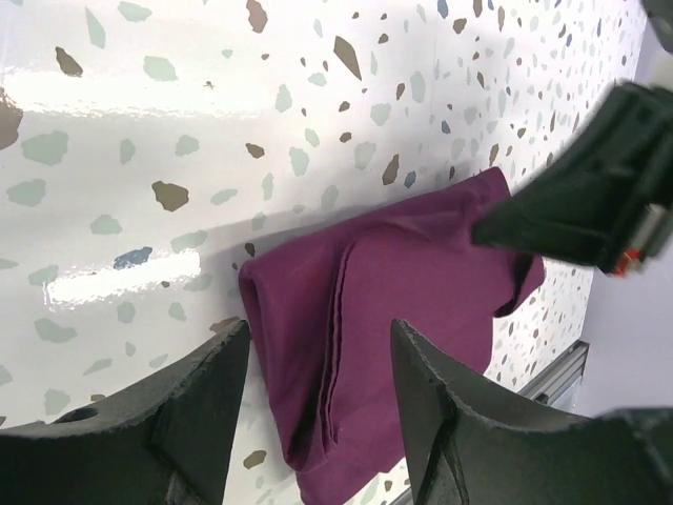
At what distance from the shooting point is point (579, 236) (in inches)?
9.80

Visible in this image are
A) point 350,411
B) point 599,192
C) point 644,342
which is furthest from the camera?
point 644,342

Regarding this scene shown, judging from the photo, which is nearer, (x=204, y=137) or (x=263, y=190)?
(x=204, y=137)

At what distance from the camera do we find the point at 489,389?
8.4 cm

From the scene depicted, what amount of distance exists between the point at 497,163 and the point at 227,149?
0.31 meters

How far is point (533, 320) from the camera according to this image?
0.61 m

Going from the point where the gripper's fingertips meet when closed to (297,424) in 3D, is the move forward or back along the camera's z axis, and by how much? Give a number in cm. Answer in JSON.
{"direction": "forward", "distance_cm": 8.5}

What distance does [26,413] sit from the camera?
0.638 feet

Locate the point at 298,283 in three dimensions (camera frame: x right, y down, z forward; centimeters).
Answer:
(-2.6, 1.6, 23.4)

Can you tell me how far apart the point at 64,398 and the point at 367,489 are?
1.036 feet

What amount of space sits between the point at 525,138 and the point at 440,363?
0.43 metres

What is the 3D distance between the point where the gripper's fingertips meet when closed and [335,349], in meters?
0.09

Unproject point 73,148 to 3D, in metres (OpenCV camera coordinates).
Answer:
(-0.121, -0.048, 0.182)

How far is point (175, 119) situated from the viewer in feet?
0.68

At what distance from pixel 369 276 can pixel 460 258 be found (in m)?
0.09

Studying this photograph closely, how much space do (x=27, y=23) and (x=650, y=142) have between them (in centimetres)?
29.2

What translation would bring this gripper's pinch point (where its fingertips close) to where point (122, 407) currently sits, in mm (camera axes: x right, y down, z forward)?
(-32, 3, -74)

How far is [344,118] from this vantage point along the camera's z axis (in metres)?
0.28

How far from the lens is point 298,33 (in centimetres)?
24.1

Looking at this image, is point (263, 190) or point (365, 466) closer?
point (263, 190)

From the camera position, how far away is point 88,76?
179 mm

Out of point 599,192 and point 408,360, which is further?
point 599,192

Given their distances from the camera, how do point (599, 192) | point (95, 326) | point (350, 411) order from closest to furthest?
1. point (95, 326)
2. point (599, 192)
3. point (350, 411)

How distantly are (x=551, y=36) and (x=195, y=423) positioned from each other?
1.702 feet

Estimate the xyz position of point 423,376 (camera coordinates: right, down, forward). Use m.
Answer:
(0.018, 0.028, 0.094)

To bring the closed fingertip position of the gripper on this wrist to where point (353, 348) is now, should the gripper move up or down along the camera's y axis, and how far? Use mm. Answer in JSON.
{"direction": "down", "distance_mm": 33}

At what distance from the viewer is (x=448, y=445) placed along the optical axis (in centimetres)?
7.5
